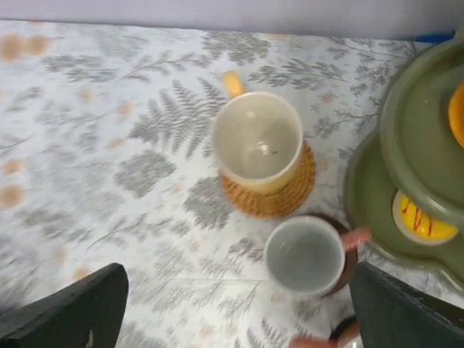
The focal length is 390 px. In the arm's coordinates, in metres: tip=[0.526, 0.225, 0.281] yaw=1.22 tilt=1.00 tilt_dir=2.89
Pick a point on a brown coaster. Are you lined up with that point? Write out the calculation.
Brown coaster: at (272, 205)
Spot straight below the gripper: (277, 267)
Gap right in the image ≈ -0.011 m
Gap up in the image ≈ 0.067 m
Image right, in the arm's axes = (cos(yaw), sin(yaw)) = (cos(1.22), sin(1.22)) = (0.344, 0.939)
Image up, in the arm's axes = (-sin(yaw), cos(yaw)) = (-0.939, 0.344)
Move = gap right × image right + gap up × image up = -0.011 × (0.344, 0.939) + 0.067 × (-0.939, 0.344) = (-0.067, 0.013) m
New position = tip + move = (0.526, 0.225) + (-0.067, 0.013) = (0.459, 0.238) m
Length of the move = √((-0.067)² + 0.013²) = 0.068 m
Lined up (within 0.02 m)? 0.068 ≥ 0.02, so no
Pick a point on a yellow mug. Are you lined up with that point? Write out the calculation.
Yellow mug: at (256, 130)
Spot straight below the gripper: (277, 267)
Gap right in the image ≈ -0.018 m
Gap up in the image ≈ 0.131 m
Image right, in the arm's axes = (cos(yaw), sin(yaw)) = (cos(1.22), sin(1.22)) = (0.344, 0.939)
Image up, in the arm's axes = (-sin(yaw), cos(yaw)) = (-0.939, 0.344)
Move = gap right × image right + gap up × image up = -0.018 × (0.344, 0.939) + 0.131 × (-0.939, 0.344) = (-0.129, 0.028) m
New position = tip + move = (0.526, 0.225) + (-0.129, 0.028) = (0.397, 0.253) m
Length of the move = √((-0.129)² + 0.028²) = 0.132 m
Lined up (within 0.02 m)? 0.132 ≥ 0.02, so no
